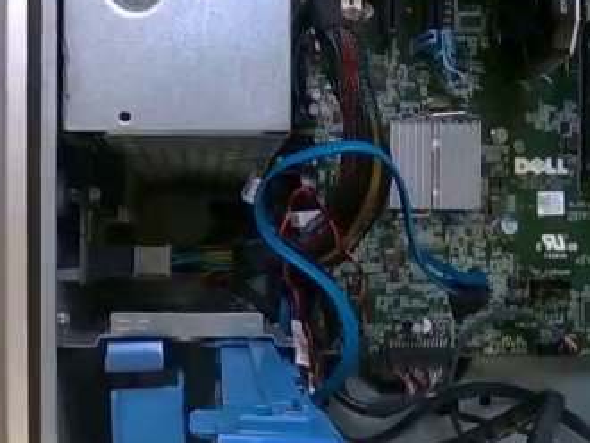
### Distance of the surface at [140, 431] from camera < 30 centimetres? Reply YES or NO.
YES

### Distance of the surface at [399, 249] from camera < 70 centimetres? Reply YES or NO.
YES

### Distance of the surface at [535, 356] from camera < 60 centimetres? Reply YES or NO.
YES

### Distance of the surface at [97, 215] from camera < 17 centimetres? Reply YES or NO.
NO

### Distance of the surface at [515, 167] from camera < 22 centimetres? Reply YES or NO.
NO

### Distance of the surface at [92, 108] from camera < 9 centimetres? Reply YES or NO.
NO

